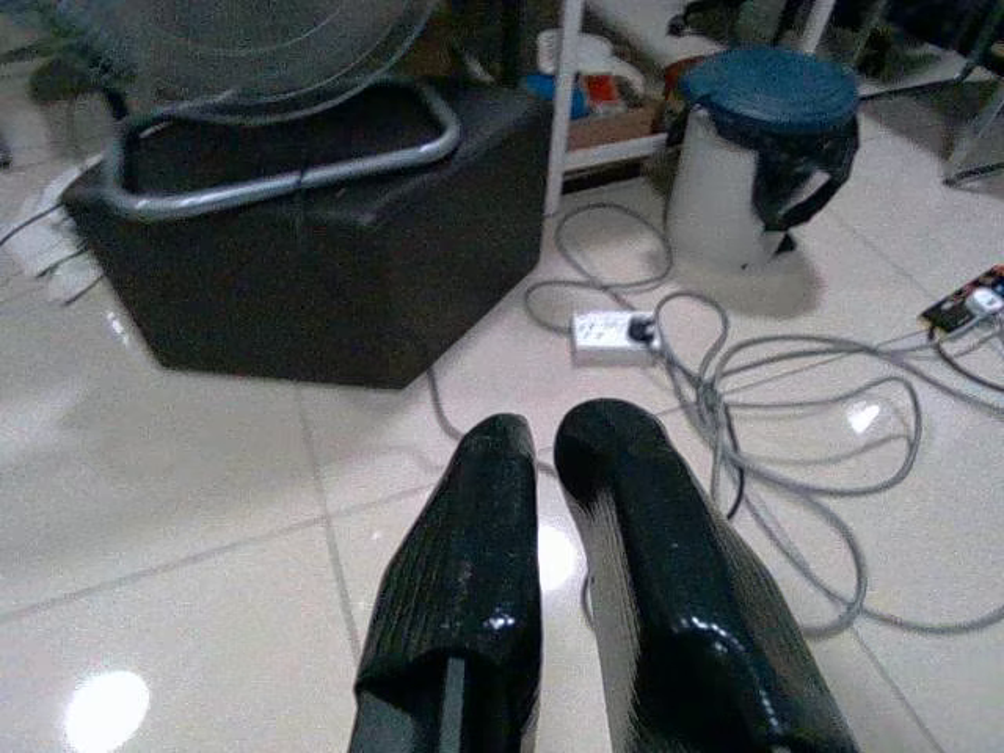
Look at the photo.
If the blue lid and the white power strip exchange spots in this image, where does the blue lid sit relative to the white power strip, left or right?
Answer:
left
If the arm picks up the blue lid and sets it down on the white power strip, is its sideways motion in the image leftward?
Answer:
yes
